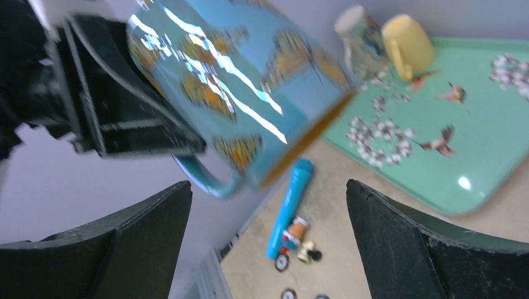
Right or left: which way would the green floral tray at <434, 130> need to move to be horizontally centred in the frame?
Left.
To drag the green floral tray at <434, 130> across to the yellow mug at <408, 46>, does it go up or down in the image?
Up.
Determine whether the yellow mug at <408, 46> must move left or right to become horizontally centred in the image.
Left.
